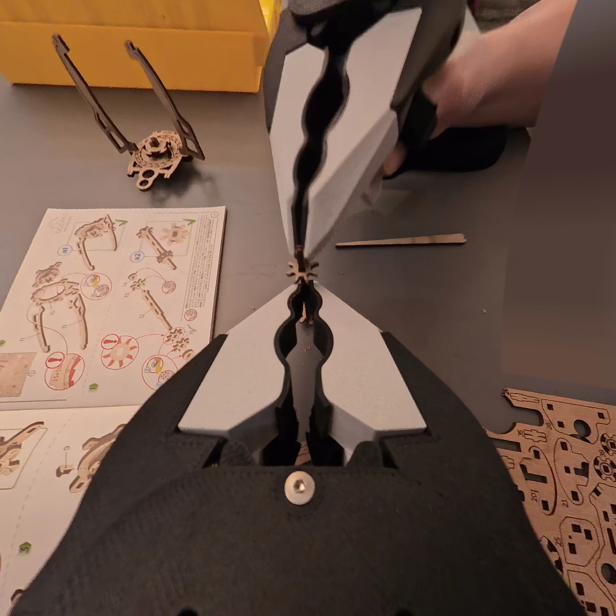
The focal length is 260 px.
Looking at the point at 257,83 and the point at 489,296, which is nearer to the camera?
the point at 489,296

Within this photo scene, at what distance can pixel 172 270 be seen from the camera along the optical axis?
191 mm

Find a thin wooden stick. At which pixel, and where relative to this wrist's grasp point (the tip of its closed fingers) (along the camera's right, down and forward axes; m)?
(411, 241), offset (0.082, -0.038, 0.051)

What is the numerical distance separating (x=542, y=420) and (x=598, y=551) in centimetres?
6.0

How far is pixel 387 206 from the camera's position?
22.3 centimetres

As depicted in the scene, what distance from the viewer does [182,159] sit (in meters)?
0.221

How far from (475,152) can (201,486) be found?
305 millimetres

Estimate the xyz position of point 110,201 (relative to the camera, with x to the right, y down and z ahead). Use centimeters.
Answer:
(-16.6, -9.0, 21.6)

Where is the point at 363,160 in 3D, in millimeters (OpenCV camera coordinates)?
(22, -58, 102)

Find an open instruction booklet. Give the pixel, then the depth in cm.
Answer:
(110,293), 18.2 cm

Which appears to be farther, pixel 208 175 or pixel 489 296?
pixel 208 175

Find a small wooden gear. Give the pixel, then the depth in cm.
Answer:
[302,269], 11.8 cm

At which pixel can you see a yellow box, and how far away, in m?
(186,48), 0.245 m

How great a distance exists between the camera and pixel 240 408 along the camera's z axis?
0.069 meters

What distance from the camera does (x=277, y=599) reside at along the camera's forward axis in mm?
38

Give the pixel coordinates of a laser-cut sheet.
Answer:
(566, 466)

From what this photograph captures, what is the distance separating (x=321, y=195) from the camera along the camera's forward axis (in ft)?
0.343

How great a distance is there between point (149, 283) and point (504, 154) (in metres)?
0.340

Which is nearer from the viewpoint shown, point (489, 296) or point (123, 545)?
point (123, 545)

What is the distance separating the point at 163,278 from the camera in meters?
0.188

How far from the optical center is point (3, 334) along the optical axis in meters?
0.167

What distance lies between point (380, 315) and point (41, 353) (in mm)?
221
